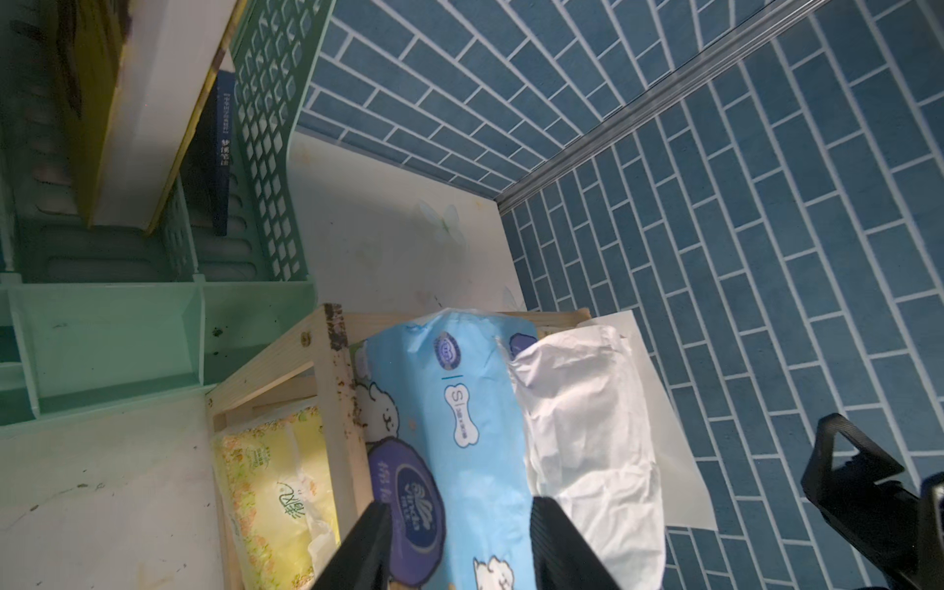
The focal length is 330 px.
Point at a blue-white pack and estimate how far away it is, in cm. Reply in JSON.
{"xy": [440, 412], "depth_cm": 12.5}
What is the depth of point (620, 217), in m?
0.662
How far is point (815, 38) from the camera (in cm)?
48.2
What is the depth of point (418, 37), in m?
0.390
